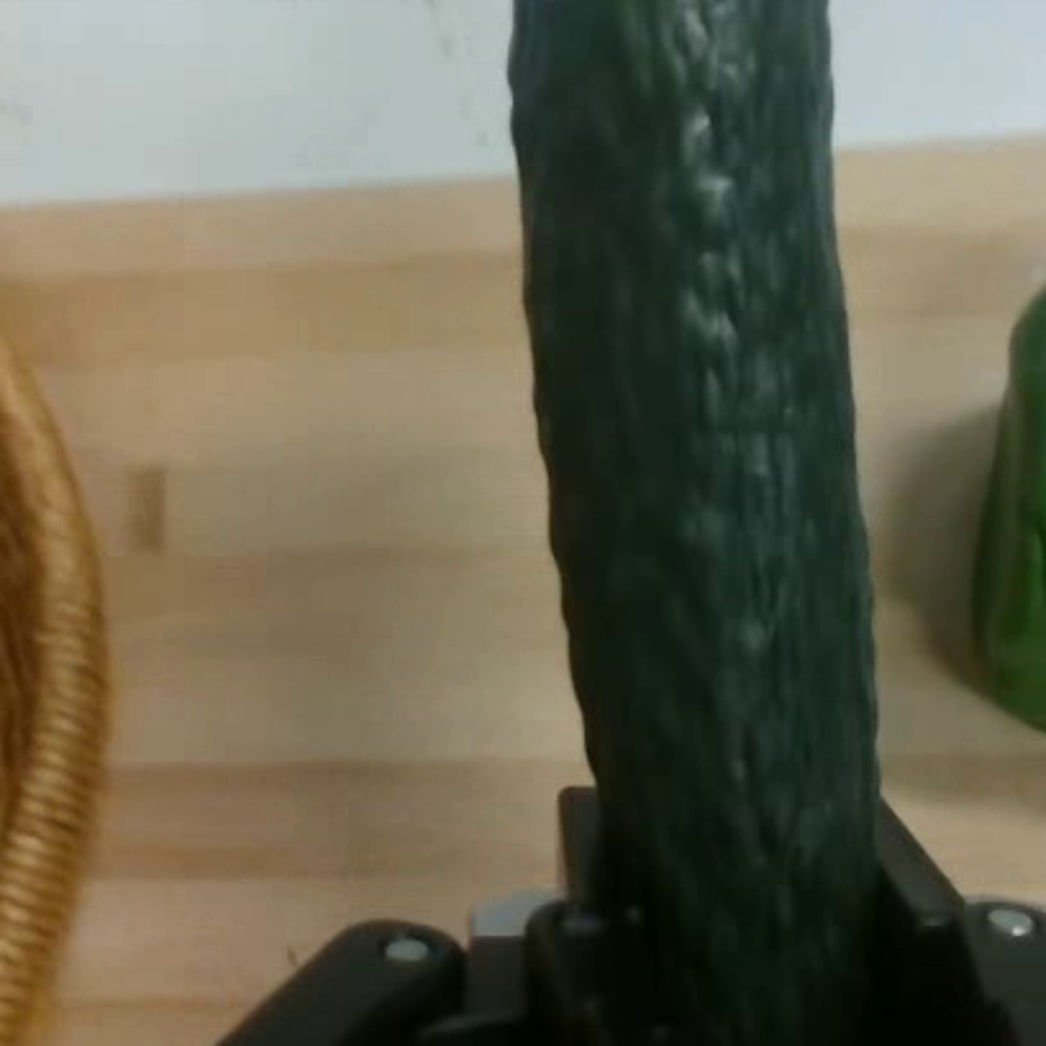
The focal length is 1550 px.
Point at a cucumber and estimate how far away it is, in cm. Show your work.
Pixel: (685, 308)
Edge pixels: (555, 556), (864, 533)
Apparent span = √((864 − 555)² + (556 − 533)²) = 310 px
Real span ≈ 2.9 cm
Depth = focal length × real span ÷ apparent span = 1550 × 2.9 ÷ 310 = 14.5 cm
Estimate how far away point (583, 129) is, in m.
0.135
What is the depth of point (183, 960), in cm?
31.8
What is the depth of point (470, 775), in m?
0.321
